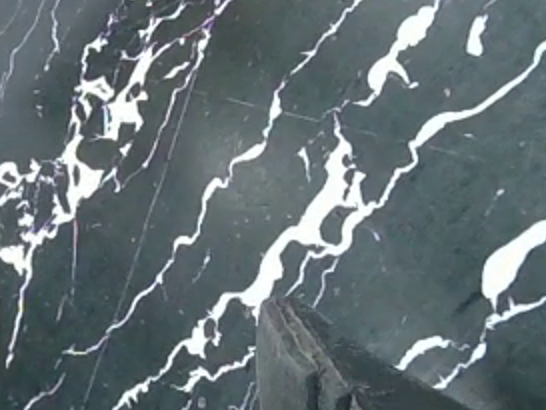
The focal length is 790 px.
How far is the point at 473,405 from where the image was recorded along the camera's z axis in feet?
0.716

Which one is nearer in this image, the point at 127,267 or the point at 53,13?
the point at 127,267

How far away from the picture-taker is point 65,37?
0.337 m

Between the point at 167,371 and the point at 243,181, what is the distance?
73 millimetres

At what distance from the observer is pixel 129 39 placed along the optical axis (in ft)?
1.027

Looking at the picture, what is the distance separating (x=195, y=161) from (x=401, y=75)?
81 mm

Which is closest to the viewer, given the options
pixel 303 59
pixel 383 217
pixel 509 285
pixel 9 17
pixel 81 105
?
pixel 509 285

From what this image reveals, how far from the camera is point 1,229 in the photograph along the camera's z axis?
343mm

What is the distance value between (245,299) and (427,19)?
0.105 m

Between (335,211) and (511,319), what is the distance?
62 millimetres

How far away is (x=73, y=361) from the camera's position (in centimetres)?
30.5

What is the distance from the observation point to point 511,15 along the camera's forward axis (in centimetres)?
22.8

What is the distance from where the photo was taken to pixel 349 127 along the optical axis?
25.2cm

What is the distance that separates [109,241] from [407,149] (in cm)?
12.5

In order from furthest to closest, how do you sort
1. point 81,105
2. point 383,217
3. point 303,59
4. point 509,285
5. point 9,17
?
point 9,17
point 81,105
point 303,59
point 383,217
point 509,285

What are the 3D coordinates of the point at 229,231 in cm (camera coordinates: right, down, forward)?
(-1.6, 0.9, 27.2)

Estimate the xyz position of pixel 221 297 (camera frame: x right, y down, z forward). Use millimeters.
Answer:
(-18, 32, 270)

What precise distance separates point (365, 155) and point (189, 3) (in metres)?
0.099

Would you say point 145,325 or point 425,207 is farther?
point 145,325

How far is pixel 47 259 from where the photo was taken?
0.323m

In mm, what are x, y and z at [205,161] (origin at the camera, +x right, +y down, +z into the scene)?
(-25, -16, 282)

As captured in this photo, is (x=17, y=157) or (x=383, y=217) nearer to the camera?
(x=383, y=217)

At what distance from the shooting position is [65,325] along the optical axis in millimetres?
311
